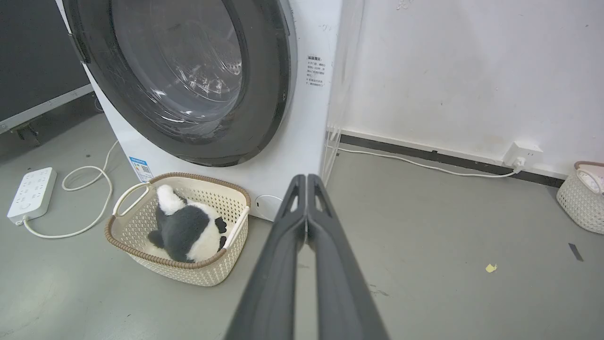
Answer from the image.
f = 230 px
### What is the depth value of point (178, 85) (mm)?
530

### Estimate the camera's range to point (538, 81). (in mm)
712

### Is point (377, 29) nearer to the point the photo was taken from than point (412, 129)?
Yes.

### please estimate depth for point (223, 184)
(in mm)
622

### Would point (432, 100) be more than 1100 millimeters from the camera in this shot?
No.

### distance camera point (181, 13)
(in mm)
418

